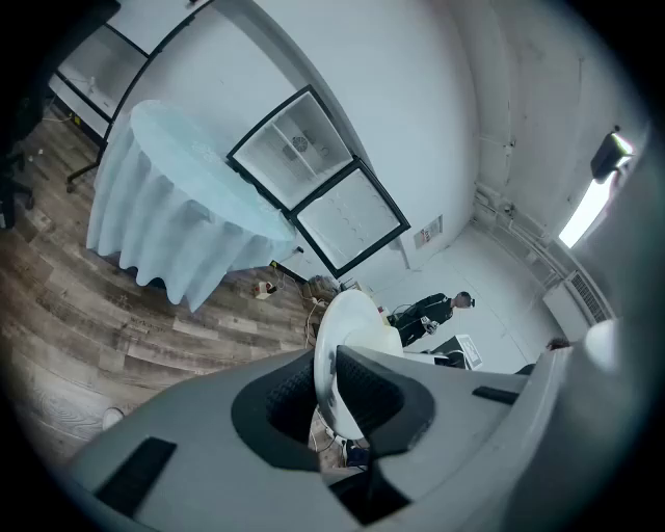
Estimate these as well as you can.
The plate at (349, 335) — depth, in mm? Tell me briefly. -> In this image, the depth of the plate at (349, 335) is roughly 133 mm.
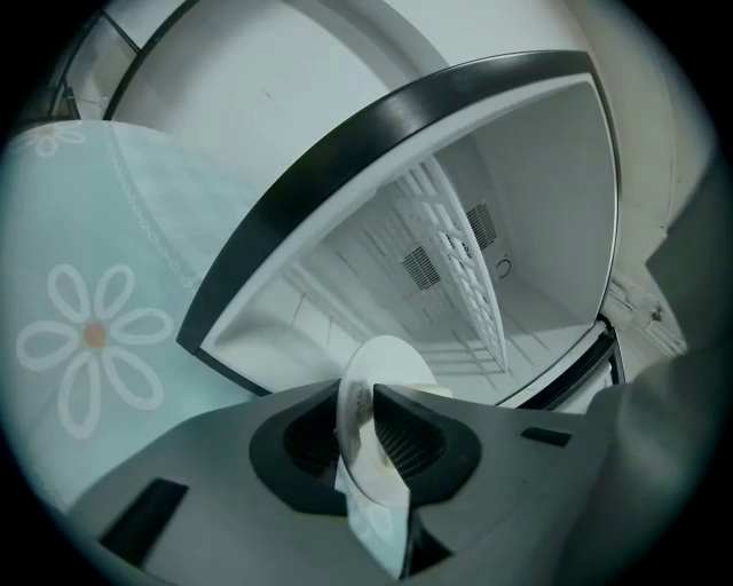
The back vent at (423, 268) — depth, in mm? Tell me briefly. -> In this image, the depth of the back vent at (423, 268) is roughly 314 mm.
